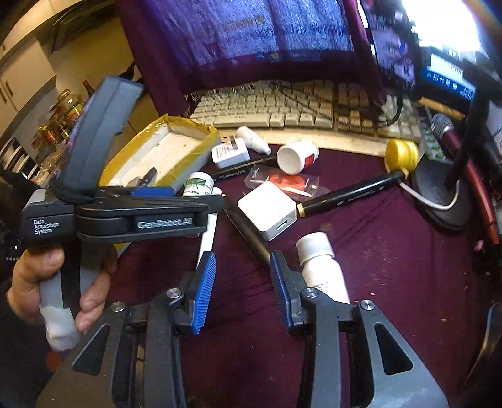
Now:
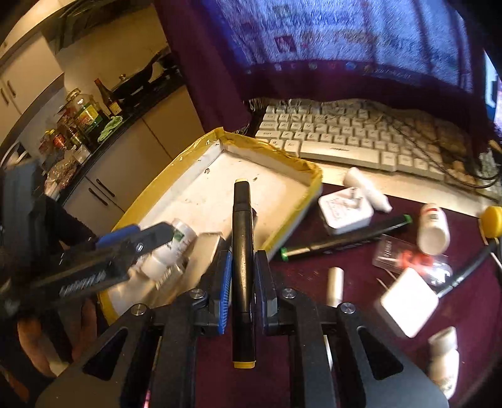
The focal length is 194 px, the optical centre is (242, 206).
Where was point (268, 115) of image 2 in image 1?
[201, 103]
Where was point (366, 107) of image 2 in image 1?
[272, 86]
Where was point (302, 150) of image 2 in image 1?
[215, 122]
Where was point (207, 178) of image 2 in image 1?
[157, 149]
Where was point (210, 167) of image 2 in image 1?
[160, 142]
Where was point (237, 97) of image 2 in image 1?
[178, 92]
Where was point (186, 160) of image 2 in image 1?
[143, 138]
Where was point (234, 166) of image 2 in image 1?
[175, 139]
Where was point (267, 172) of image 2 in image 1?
[193, 140]
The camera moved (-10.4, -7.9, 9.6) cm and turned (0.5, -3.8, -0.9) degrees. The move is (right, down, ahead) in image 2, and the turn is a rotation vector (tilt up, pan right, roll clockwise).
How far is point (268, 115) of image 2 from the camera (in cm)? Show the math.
Same point in image 1: (201, 103)
Lens distortion: too large to triangulate
Estimated depth: about 29.0 cm
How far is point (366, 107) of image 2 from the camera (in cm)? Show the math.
Same point in image 1: (272, 86)
Lens distortion: too large to triangulate
Estimated depth: about 21.5 cm
